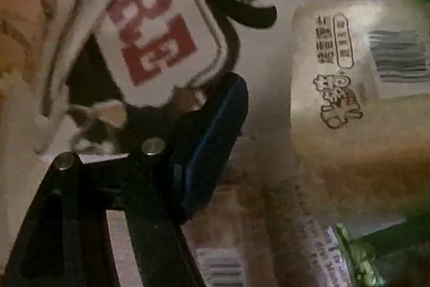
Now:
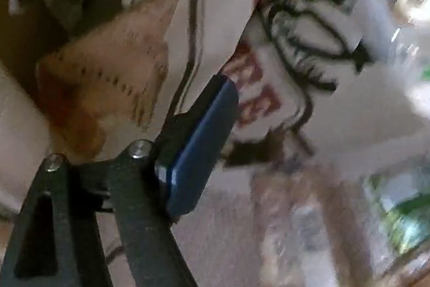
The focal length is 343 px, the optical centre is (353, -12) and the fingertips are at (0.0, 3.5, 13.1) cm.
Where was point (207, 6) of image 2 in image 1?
out of view
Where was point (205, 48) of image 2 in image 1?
out of view
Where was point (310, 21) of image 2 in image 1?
out of view
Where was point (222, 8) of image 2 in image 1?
out of view
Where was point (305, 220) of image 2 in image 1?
[216, 270]
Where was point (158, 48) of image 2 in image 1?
out of view
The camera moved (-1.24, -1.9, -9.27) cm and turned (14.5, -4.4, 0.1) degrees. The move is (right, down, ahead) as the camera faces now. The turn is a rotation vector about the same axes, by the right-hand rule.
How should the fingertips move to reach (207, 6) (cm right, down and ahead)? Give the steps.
In image 1: out of view, so can't triangulate
Depth ~ 24.9 cm
Right of the camera ~ -11.4 cm
Down from the camera ~ 1.4 cm
Offset = (right, down, depth) - fingertips = (-11.4, 1.4, 24.9) - (0.0, 3.5, 13.1) = (-11.4, -2.1, 11.8) cm
Would the fingertips close on that exact spot? no
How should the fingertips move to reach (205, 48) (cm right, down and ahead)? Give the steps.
In image 1: out of view, so can't triangulate
Depth ~ 25.1 cm
Right of the camera ~ -11.8 cm
Down from the camera ~ 4.7 cm
Offset = (right, down, depth) - fingertips = (-11.8, 4.7, 25.1) - (0.0, 3.5, 13.1) = (-11.8, 1.2, 12.0) cm
Would the fingertips close on that exact spot? no
